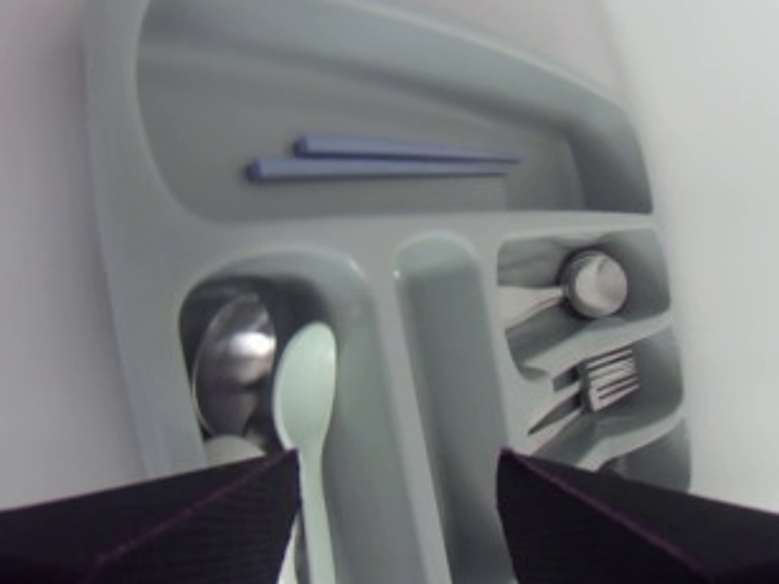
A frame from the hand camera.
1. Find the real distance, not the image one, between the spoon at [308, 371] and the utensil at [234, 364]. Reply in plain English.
In the real scene, the spoon at [308, 371] and the utensil at [234, 364] are separated by 2.1 cm, point to point.
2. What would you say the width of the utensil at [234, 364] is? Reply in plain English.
The breadth of the utensil at [234, 364] is about 2.1 cm.
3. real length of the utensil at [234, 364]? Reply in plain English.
The physical length of the utensil at [234, 364] comes to roughly 3.8 cm.
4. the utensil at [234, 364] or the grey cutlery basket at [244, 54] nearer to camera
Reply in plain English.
Of the grey cutlery basket at [244, 54] and the utensil at [234, 364], the one nearer the lens is the utensil.
